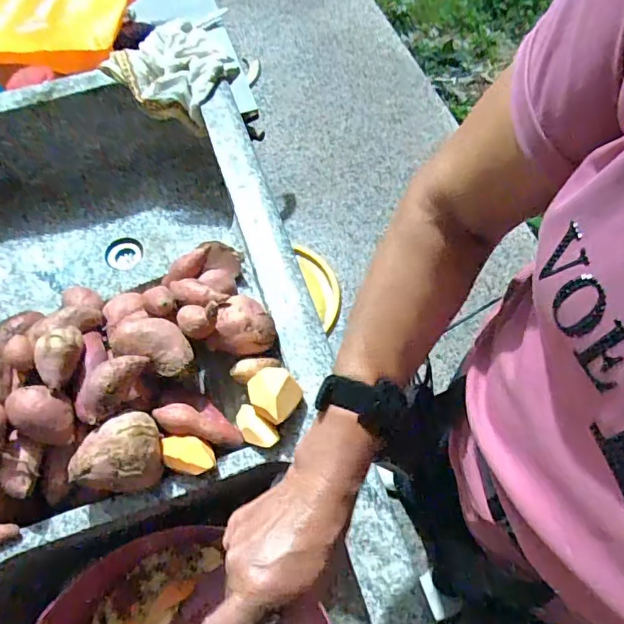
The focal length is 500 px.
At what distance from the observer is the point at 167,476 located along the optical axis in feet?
1.841

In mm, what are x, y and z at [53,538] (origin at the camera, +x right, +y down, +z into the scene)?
(-269, 236, 529)

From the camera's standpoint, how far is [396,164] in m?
1.703

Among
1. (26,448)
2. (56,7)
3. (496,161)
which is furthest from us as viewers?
(56,7)

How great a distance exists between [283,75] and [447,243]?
1784 mm

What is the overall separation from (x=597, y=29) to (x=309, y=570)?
336 mm

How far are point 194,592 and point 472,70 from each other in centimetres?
235.9

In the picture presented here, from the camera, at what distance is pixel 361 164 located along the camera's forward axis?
1705 mm

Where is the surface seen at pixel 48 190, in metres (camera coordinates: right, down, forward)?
(-0.486, -0.224, 0.926)

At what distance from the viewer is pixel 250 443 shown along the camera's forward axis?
22.11 inches

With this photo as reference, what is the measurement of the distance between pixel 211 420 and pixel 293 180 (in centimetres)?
128.6

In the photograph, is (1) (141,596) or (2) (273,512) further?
(1) (141,596)

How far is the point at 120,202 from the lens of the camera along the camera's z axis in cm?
96.5

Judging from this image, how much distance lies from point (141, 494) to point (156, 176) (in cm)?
61.9

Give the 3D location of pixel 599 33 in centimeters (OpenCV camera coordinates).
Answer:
(12.1, -11.7, 20.7)

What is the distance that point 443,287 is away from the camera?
1.205 feet

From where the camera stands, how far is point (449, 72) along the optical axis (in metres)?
2.252

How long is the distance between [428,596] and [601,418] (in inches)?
14.35

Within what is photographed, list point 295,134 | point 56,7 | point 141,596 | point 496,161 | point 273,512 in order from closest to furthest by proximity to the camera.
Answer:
point 496,161 → point 273,512 → point 141,596 → point 56,7 → point 295,134

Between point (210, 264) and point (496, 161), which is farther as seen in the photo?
point (210, 264)

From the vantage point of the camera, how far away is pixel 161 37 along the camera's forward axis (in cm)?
84.6

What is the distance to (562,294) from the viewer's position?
0.730 feet

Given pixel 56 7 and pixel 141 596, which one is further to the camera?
pixel 56 7
